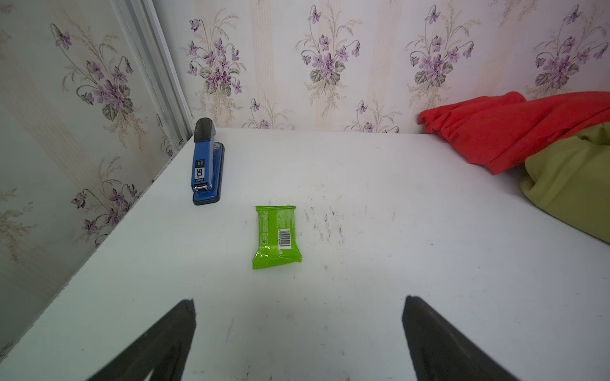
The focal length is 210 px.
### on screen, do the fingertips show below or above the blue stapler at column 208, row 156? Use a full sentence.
The fingertips appear below the blue stapler at column 208, row 156 in the photo.

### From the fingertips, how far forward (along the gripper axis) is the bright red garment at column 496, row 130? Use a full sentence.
Ignoring sideways offset, the bright red garment at column 496, row 130 is ahead of the fingertips along the tool axis by 28.1 centimetres.

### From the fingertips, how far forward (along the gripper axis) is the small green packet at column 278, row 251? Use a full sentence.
Ignoring sideways offset, the small green packet at column 278, row 251 is ahead of the fingertips along the tool axis by 12.3 centimetres.

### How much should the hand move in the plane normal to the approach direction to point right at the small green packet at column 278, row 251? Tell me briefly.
Go 2.3 centimetres left and 7.9 centimetres down.

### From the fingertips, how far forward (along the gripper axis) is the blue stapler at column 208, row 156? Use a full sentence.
Ignoring sideways offset, the blue stapler at column 208, row 156 is ahead of the fingertips along the tool axis by 24.5 centimetres.

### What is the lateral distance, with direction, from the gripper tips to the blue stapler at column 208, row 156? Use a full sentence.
The side offset from the fingertips to the blue stapler at column 208, row 156 works out to 13.4 centimetres left.

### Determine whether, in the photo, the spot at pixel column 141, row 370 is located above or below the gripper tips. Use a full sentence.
The spot at pixel column 141, row 370 appears below the gripper tips in the photo.

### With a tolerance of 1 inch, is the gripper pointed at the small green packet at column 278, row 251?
Nope

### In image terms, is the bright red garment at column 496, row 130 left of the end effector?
Nope

